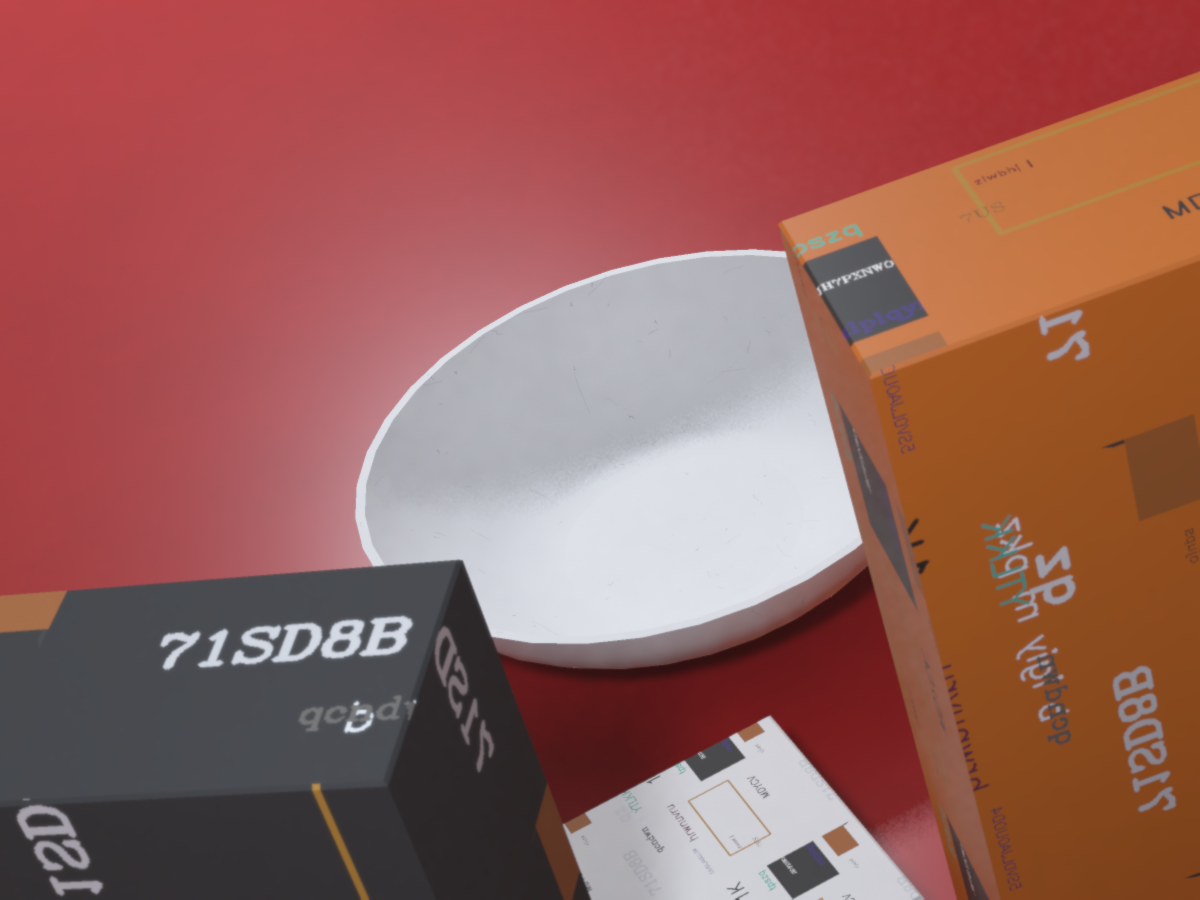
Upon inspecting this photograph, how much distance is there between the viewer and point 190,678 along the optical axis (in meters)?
0.528

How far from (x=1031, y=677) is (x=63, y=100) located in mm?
735

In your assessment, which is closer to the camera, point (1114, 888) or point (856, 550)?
point (1114, 888)

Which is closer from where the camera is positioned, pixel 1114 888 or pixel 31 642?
pixel 31 642

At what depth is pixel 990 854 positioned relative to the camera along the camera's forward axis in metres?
0.609

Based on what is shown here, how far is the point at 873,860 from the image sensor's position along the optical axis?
27.39 inches

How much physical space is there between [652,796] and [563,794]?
0.182 ft

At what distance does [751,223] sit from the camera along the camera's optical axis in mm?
991

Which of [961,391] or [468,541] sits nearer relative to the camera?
[961,391]

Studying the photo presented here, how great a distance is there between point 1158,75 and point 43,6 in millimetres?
552

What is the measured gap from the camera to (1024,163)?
575 mm

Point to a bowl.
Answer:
(625,467)

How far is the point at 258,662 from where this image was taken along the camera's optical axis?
527 millimetres

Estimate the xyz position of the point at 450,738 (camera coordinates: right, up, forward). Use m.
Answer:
(-0.028, -0.054, 0.522)

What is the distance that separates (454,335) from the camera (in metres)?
0.984

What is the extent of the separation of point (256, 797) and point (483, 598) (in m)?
0.344

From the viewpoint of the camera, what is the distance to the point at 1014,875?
61.4cm

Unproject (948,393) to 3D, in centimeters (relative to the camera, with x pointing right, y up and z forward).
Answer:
(6.8, 1.1, 53.7)
